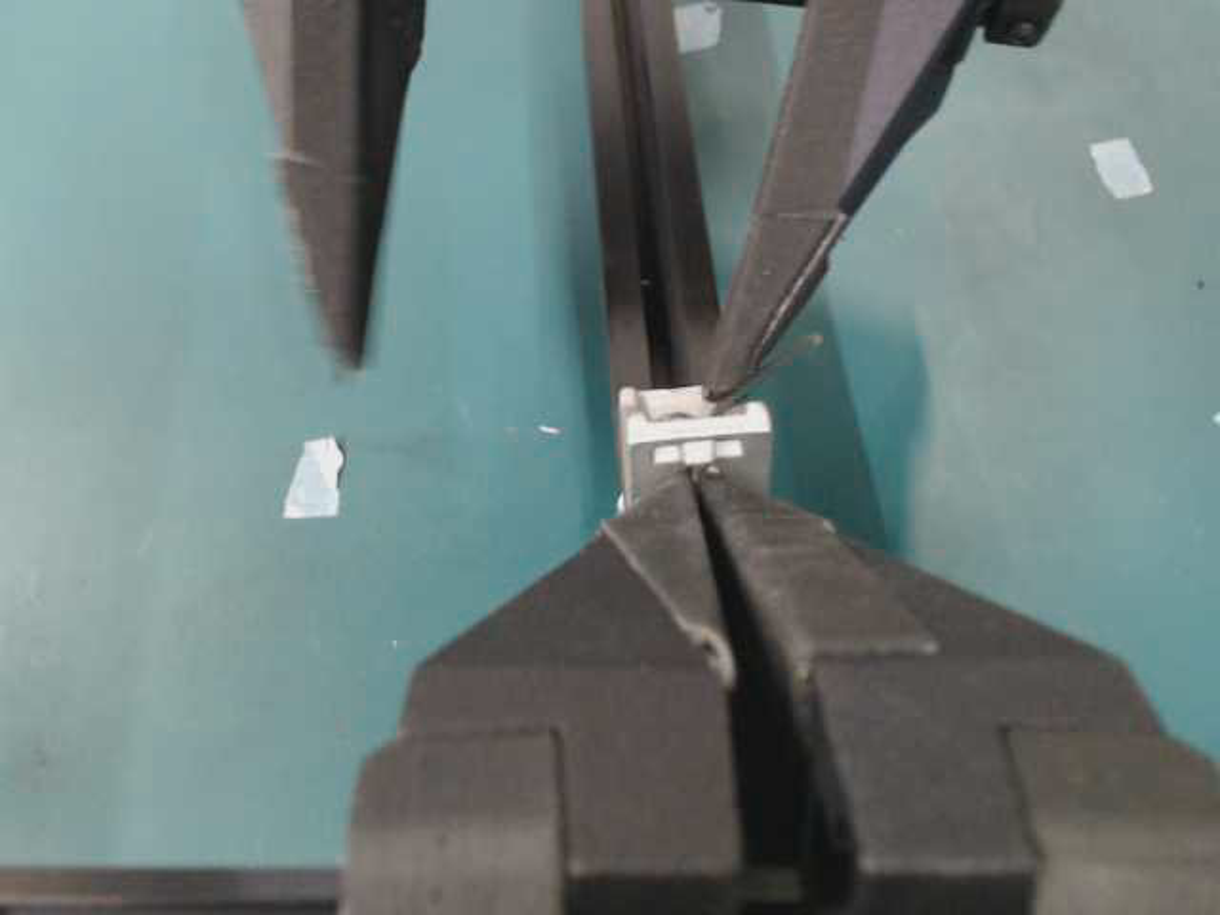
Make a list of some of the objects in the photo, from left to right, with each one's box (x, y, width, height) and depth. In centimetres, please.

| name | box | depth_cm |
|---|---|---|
| white tape piece | [284, 437, 61, 83] | 24.2 |
| black metal rail | [583, 0, 136, 391] | 21.7 |
| white tape piece | [1090, 137, 63, 63] | 27.9 |

